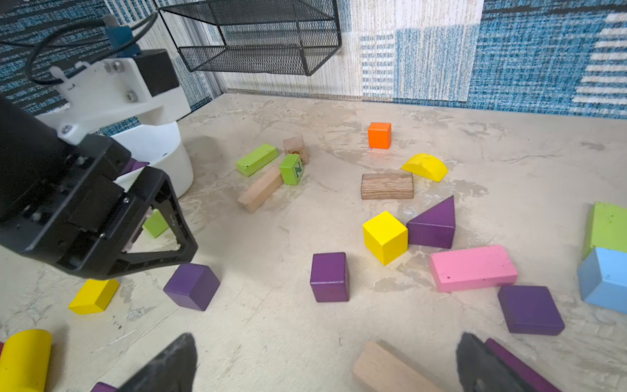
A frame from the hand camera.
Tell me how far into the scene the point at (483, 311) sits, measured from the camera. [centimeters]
The point at (483, 311) sits about 20.0 centimeters away.

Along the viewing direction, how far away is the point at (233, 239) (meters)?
0.318 meters or so.

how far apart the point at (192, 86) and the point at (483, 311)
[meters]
Roughly 0.785 meters in a straight line.

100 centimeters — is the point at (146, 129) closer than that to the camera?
yes

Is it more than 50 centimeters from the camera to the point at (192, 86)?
yes

